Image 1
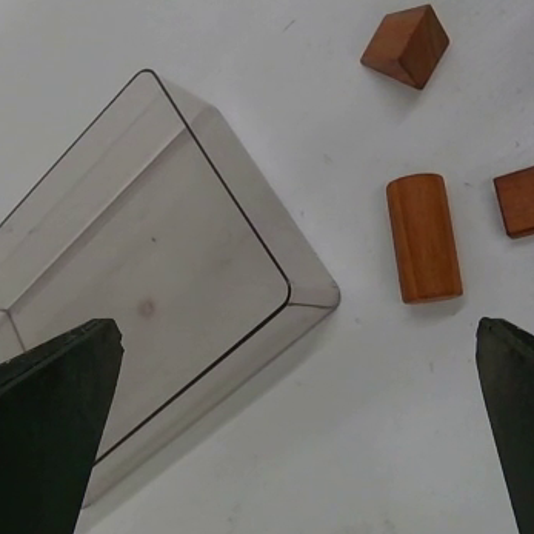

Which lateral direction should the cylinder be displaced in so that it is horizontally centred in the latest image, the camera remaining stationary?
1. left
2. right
1
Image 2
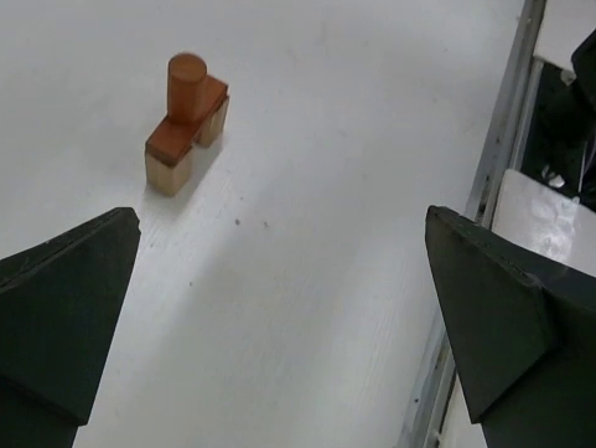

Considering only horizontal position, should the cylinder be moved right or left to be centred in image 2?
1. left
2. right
2
